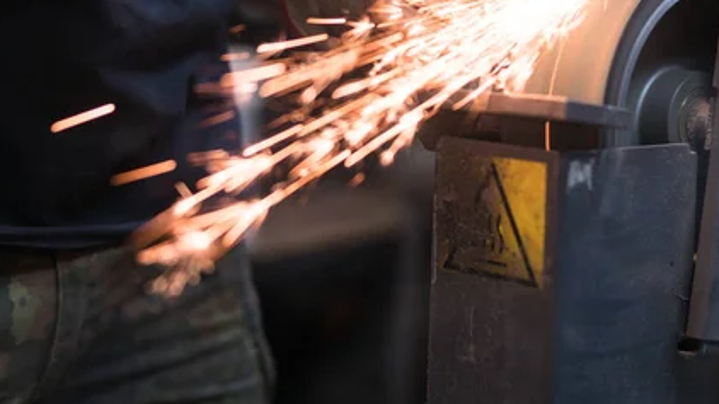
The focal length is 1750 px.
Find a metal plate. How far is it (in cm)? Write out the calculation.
Pixel: (551, 109)
Edge pixels: (471, 103), (629, 116)
Apparent size = √((629 − 471)² + (116 − 103)²) = 159 px
Real size ≈ 11.1 cm
Distance = focal length × real size ÷ apparent size = 1750 × 11.1 ÷ 159 = 122.2 cm
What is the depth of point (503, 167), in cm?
124.4
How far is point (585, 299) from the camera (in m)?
1.219
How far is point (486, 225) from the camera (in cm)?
126.0
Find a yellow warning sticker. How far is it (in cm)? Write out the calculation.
Pixel: (505, 222)
Edge pixels: (493, 275), (520, 161)
Apparent size = √((520 − 493)² + (275 − 161)²) = 117 px
Real size ≈ 8.3 cm
Distance = focal length × real size ÷ apparent size = 1750 × 8.3 ÷ 117 = 124.1 cm
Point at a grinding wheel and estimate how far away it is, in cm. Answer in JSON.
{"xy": [646, 48], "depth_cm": 136.5}
